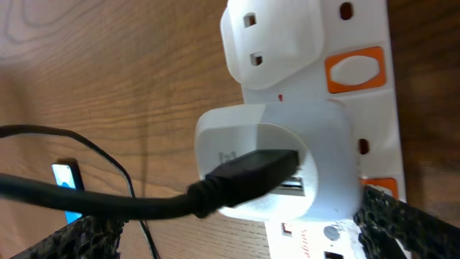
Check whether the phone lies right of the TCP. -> No
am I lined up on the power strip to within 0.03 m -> No
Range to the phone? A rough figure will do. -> In this image, the depth of the phone is roughly 0.32 m.
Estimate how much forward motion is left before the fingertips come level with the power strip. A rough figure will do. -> Projected onto the approach axis, the distance from the fingertips to the power strip comes to 0.03 m.
